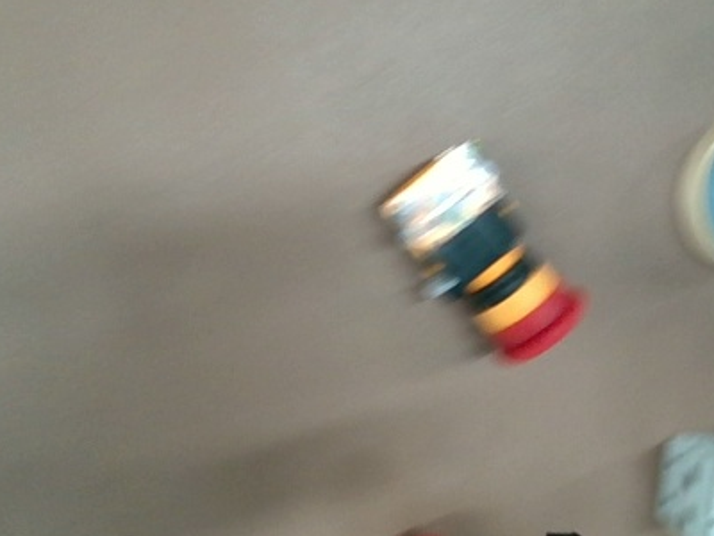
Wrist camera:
Looking through the camera, the surface at (50, 263) is about two hundred fifty-six millimetres away.
Seen from the camera, the surface at (241, 150) lies at a depth of two hundred fifty-five millimetres.
In camera coordinates, the surface at (49, 100) has a depth of two hundred forty-seven millimetres.
A straight line from the surface at (550, 124) to the surface at (241, 150) would be one hundred seventeen millimetres long.
The surface at (88, 252) lies at roughly two hundred fifty-six millimetres from the camera.
The surface at (236, 199) has a depth from the camera of two hundred fifty-eight millimetres.
